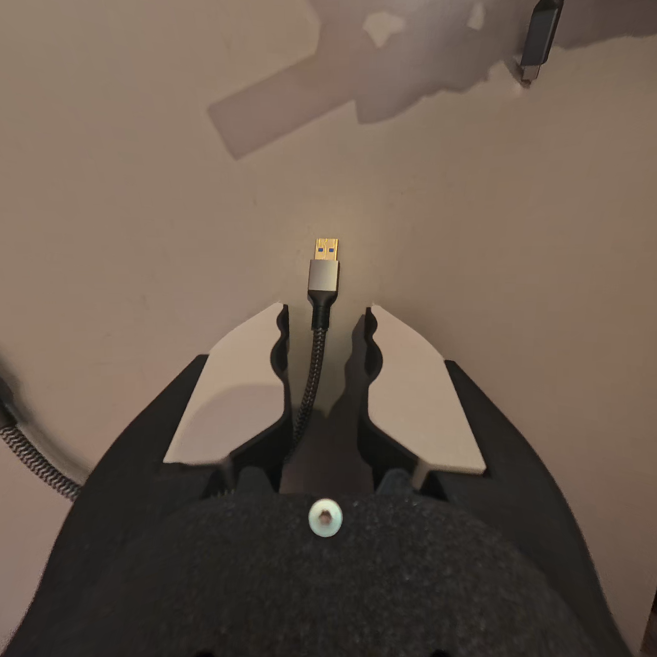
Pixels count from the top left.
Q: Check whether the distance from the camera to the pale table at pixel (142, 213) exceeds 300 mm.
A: nope
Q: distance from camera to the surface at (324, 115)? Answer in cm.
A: The camera is 15.7 cm from the surface at (324, 115).
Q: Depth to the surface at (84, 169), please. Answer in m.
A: Close to 0.146 m.
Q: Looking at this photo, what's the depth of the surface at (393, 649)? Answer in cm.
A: Its depth is about 3.7 cm.
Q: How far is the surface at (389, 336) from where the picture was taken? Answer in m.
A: Around 0.104 m.
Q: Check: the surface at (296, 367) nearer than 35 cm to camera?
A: yep
